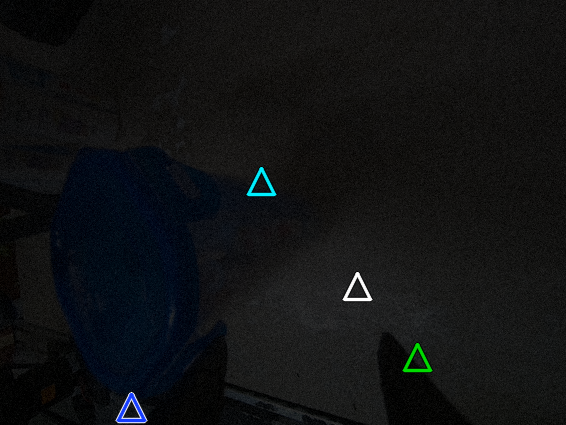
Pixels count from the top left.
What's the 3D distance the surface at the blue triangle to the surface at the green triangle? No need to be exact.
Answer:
41 centimetres.
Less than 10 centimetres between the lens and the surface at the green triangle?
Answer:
No.
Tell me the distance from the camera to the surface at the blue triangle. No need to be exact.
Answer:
37 centimetres.
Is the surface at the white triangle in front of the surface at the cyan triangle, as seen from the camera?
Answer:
Yes.
